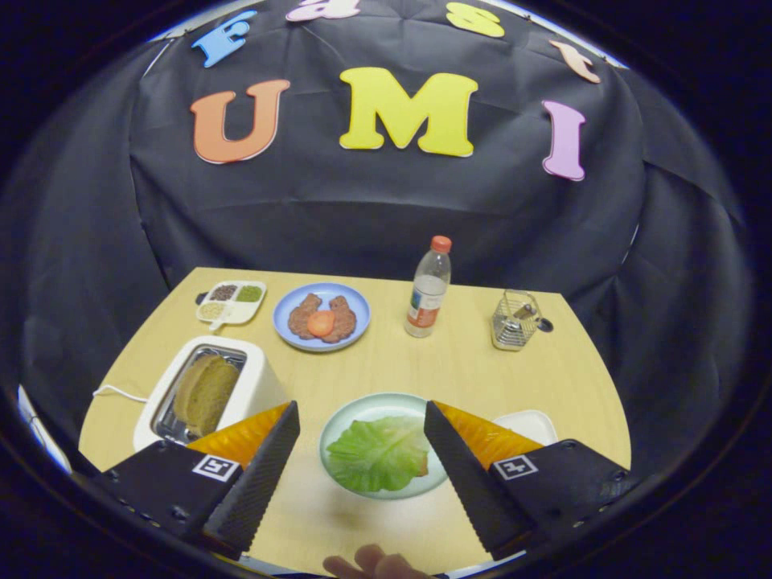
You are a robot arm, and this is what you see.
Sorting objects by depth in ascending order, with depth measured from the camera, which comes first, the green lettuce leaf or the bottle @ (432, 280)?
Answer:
the green lettuce leaf
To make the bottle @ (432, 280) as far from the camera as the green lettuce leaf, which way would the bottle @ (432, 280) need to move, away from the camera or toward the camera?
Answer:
toward the camera
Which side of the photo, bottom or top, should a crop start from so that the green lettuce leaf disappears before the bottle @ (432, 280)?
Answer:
bottom
